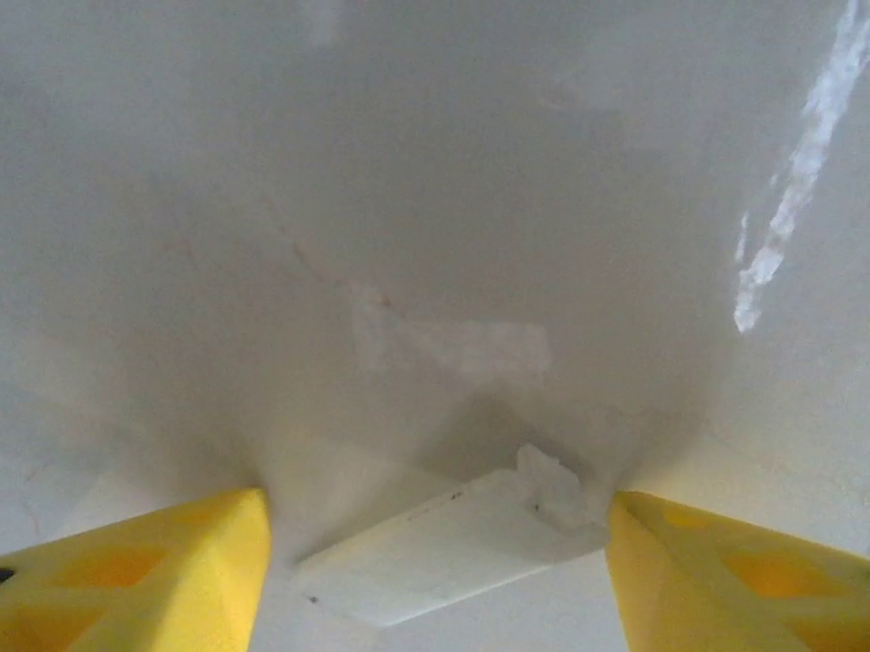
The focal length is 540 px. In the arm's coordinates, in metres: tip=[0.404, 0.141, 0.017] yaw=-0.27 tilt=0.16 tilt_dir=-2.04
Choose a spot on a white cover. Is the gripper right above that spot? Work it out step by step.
White cover: pixel (449, 542)
Going straight down, the gripper lands at: (440, 516)
Offset right in the picture ~ 0.002 m
Offset up in the picture ~ 0.001 m
Picture right, in the arm's axes = (cos(yaw), sin(yaw)) = (cos(-0.27), sin(-0.27)) = (0.964, -0.267)
Picture up, in the arm's axes = (-sin(yaw), cos(yaw)) = (0.267, 0.964)
Move = offset right * picture right + offset up * picture up = 0.002 * (0.964, -0.267) + 0.001 * (0.267, 0.964) = (0.002, 0.000) m
Goal = tip + move = (0.404, 0.141) + (0.002, 0.000) = (0.406, 0.141) m
Length of the move = sqrt(0.002**2 + 0.000**2) = 0.002 m
Lined up (within 0.02 m)? 0.002 < 0.02, so yes
